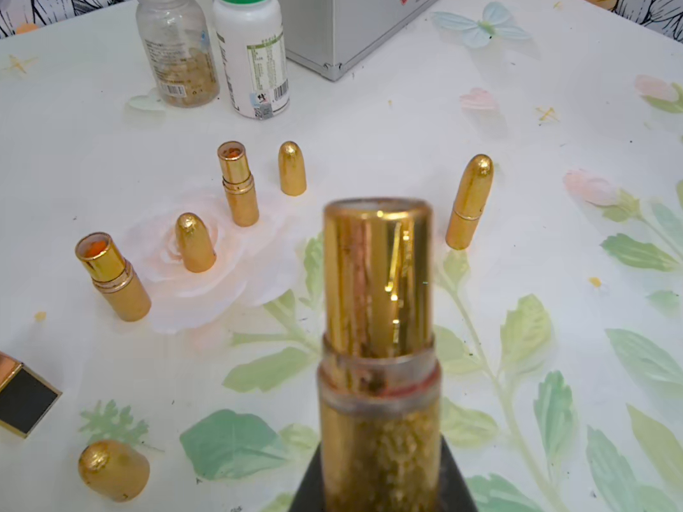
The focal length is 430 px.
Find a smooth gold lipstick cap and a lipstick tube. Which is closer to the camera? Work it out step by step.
Smooth gold lipstick cap: pixel (192, 232), depth ~ 25.9 cm
Lipstick tube: pixel (111, 272), depth ~ 22.5 cm
Depths: 22.5 < 25.9
Closer to the camera: lipstick tube
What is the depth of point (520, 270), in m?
0.300
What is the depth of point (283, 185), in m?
0.323
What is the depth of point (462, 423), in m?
0.235
